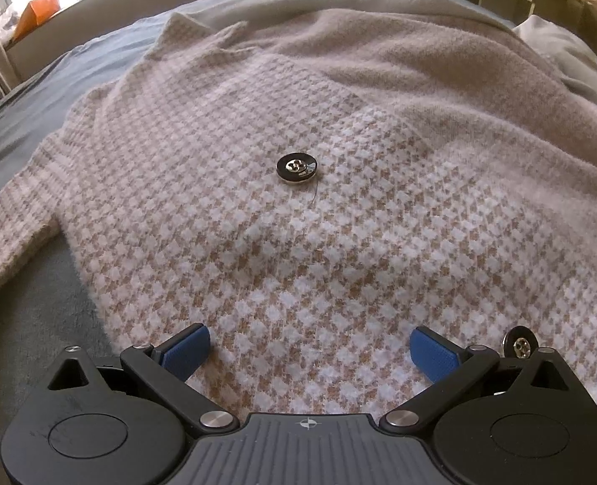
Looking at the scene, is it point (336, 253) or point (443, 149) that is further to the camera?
point (443, 149)

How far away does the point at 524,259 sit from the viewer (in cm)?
17.0

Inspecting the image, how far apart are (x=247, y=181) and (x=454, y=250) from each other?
0.15 meters

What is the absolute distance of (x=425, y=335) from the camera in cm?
12.9

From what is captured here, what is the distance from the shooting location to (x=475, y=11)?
26.8 cm

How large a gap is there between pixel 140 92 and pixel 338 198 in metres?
0.28

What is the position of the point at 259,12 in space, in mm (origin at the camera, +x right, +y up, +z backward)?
(-61, 347, -380)

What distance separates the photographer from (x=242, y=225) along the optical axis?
0.20 metres

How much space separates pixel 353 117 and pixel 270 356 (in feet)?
0.66

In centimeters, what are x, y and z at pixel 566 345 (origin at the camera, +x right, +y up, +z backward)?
(16.9, -6.4, -13.6)

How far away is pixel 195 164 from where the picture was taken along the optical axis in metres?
0.23

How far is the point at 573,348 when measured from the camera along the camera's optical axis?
0.441 ft

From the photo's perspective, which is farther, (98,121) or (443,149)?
(98,121)

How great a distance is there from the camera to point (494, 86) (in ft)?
0.82

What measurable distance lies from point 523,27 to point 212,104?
0.54 meters

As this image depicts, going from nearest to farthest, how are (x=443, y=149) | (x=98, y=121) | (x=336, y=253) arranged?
(x=336, y=253) → (x=443, y=149) → (x=98, y=121)

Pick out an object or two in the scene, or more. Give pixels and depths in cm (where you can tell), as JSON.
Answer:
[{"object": "houndstooth cardigan", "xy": [291, 229], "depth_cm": 19.6}, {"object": "button", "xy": [296, 168], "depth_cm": 22.1}, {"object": "blue bed", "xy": [27, 117]}]

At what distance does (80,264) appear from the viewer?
0.579 ft
